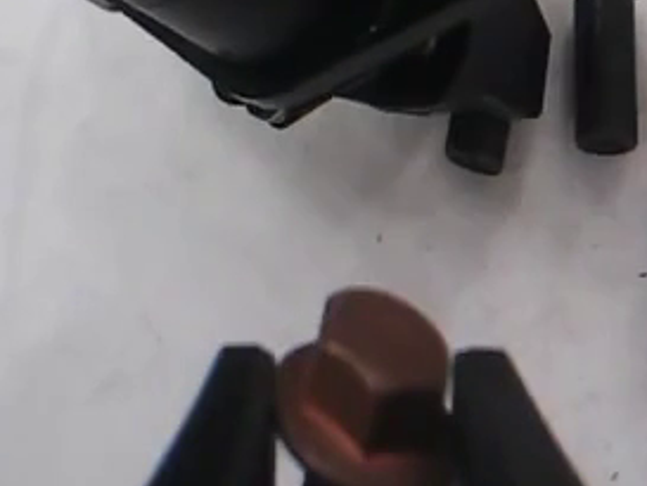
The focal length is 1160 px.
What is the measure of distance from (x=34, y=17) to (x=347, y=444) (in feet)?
0.793

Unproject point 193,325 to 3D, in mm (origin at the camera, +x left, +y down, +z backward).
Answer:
(33, 21, -309)

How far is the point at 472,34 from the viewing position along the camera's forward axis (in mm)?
245

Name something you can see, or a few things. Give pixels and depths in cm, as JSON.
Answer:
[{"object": "copper bolt", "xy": [366, 401], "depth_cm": 11.1}]

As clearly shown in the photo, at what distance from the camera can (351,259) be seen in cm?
30.0

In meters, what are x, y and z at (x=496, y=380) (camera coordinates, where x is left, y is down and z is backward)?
(-0.017, 0.013, -0.116)

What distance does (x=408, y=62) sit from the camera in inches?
9.74

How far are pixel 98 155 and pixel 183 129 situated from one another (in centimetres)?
2.4

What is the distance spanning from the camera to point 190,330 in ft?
1.014

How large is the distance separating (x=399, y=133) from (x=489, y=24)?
5.4cm

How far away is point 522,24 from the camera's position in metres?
0.268

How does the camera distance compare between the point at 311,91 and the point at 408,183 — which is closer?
the point at 311,91

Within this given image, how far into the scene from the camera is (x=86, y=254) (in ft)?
1.041

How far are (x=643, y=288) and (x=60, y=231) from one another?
0.150 metres

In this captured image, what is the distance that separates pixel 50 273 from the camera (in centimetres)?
32.0

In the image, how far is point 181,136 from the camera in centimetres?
31.3

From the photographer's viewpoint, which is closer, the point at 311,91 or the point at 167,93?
the point at 311,91

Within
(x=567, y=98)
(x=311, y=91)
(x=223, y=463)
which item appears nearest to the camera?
(x=223, y=463)
